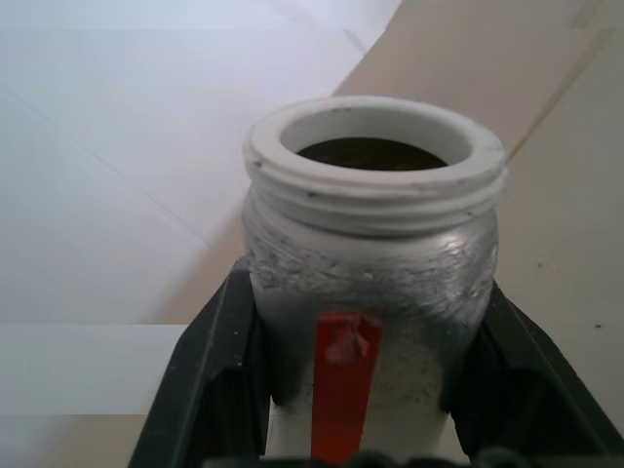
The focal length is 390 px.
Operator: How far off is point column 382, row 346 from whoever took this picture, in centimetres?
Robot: 6
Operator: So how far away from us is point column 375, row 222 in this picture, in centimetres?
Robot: 5
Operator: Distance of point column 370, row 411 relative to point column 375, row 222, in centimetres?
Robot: 3
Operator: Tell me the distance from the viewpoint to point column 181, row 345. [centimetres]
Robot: 6
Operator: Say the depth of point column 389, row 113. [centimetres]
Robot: 7
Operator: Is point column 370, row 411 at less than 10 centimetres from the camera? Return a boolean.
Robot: true
